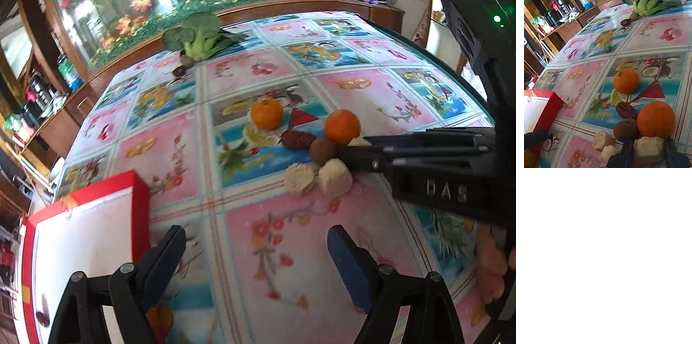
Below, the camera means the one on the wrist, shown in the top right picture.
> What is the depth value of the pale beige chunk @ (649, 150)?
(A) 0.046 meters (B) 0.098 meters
B
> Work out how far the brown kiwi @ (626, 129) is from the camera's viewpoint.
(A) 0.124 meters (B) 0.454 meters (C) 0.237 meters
A
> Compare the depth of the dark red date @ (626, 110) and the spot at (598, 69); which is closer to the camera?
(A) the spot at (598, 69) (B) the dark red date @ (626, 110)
B
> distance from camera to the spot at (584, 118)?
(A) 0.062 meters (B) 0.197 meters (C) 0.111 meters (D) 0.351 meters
B
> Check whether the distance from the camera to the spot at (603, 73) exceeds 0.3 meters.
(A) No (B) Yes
A
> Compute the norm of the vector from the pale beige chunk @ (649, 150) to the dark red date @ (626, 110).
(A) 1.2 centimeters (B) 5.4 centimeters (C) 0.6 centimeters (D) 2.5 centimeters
B
